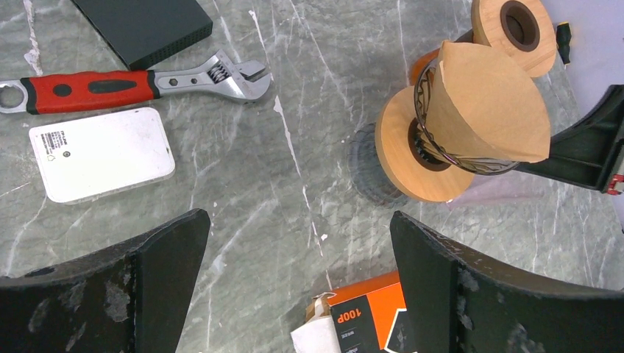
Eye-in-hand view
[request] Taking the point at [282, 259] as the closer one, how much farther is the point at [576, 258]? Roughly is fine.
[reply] 182 millimetres.
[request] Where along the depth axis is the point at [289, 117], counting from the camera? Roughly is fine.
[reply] 383 millimetres.
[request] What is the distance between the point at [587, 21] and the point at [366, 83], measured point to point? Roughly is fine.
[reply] 531 millimetres.
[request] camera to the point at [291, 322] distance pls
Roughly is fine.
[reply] 341 millimetres.
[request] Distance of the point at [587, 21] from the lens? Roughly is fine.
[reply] 617 millimetres.
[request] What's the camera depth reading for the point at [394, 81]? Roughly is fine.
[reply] 453 millimetres.
